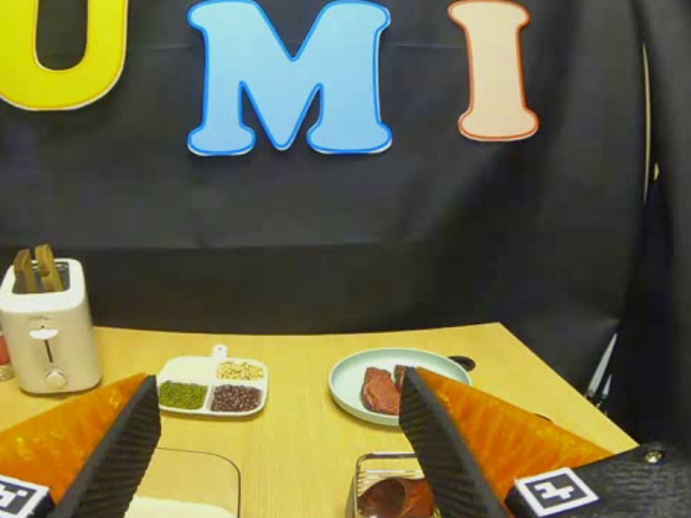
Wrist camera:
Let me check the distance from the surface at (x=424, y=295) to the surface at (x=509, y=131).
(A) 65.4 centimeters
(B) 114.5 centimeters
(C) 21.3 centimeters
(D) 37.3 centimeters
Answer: D
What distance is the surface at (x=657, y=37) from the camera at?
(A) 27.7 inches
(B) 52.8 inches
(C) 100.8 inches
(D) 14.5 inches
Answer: A
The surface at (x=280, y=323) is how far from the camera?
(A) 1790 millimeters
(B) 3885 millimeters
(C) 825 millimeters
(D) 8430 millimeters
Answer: C
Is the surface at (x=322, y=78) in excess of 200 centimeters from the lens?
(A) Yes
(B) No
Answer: B
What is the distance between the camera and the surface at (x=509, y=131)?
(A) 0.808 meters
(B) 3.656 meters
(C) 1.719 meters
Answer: A
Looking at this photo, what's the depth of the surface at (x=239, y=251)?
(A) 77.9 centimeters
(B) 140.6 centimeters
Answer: A
